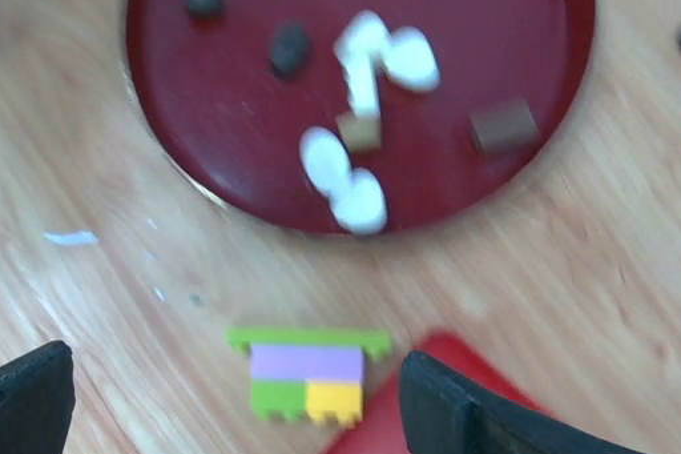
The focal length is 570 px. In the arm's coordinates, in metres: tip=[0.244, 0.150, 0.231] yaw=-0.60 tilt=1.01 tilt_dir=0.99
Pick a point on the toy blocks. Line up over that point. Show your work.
Toy blocks: at (307, 373)
Going straight down, the gripper lands at: (259, 363)
Gap right in the image ≈ 0.028 m
Gap up in the image ≈ -0.005 m
Image right, in the arm's axes = (cos(yaw), sin(yaw)) = (cos(-0.60), sin(-0.60)) = (0.825, -0.565)
Image up, in the arm's axes = (-sin(yaw), cos(yaw)) = (0.565, 0.825)
Move = gap right × image right + gap up × image up = 0.028 × (0.825, -0.565) + (-0.005) × (0.565, 0.825) = (0.020, -0.020) m
Target = tip + move = (0.244, 0.150) + (0.020, -0.020) = (0.264, 0.130) m
Distance to move = √(0.020² + (-0.020)²) = 0.028 m
Lined up before moving (within 0.02 m)? 0.028 ≥ 0.02, so no
